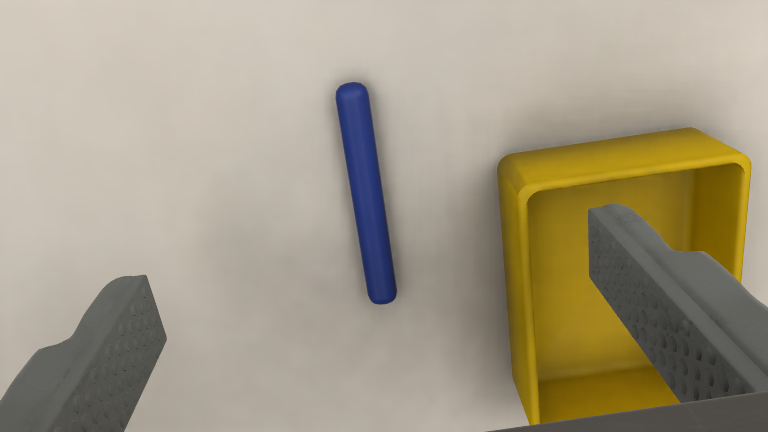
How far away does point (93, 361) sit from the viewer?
4.98 inches

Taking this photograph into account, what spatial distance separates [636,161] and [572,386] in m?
0.090

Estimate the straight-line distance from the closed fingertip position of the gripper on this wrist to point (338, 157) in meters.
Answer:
0.050

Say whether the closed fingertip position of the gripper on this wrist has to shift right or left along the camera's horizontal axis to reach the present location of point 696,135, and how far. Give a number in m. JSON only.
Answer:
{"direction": "right", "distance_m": 0.096}

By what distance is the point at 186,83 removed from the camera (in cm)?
18.8

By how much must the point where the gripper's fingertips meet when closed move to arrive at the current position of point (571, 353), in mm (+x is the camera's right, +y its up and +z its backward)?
(70, -34, -65)

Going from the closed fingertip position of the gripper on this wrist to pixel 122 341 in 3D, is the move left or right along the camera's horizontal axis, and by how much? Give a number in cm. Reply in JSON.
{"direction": "left", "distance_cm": 5.5}

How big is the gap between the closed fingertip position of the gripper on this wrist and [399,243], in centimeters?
5.0

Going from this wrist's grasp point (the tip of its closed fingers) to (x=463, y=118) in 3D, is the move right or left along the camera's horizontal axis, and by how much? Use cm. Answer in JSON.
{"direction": "right", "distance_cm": 2.8}

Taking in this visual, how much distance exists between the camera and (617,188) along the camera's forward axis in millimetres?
204

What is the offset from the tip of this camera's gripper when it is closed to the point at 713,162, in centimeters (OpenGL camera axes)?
(9.3, 3.0, -1.0)

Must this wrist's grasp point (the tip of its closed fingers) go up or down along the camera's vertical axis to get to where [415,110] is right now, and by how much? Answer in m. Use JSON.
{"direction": "up", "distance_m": 0.047}

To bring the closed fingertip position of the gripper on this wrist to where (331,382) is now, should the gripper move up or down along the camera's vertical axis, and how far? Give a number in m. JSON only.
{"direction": "down", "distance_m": 0.046}

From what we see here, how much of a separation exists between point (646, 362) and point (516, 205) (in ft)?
0.317

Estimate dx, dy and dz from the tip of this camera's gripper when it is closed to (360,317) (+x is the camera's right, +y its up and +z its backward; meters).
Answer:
(-0.005, -0.020, -0.059)

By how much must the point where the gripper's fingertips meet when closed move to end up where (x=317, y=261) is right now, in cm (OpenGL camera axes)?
(-1.9, 0.0, -5.0)

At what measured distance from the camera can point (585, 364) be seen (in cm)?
23.0

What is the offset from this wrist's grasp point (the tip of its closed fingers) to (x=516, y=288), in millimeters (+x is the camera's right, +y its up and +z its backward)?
(44, -7, -33)

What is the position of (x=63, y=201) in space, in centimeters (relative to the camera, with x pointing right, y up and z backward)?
(-10.1, 0.5, -20.1)

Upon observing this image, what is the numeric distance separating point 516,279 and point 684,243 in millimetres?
63
